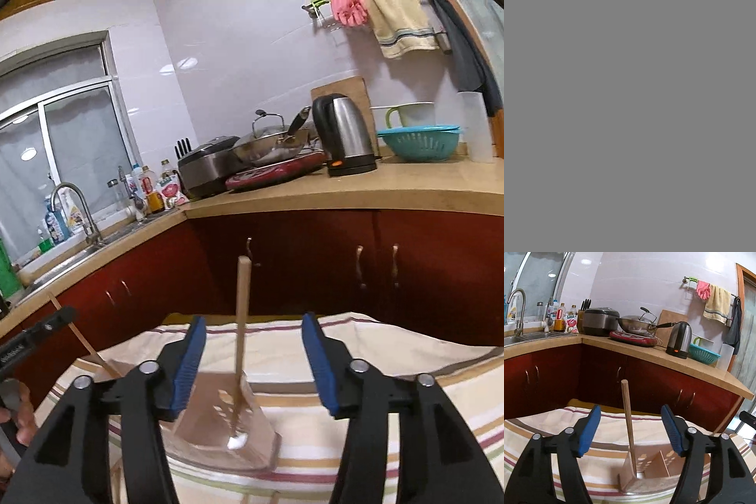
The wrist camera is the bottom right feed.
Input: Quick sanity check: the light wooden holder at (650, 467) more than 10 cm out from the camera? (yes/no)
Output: yes
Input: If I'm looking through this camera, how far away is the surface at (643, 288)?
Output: 95.8 cm
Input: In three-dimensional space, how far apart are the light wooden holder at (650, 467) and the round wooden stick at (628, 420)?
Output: 15.6 cm
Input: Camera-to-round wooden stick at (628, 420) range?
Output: 12.4 cm
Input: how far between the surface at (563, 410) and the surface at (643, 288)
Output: 123.8 cm
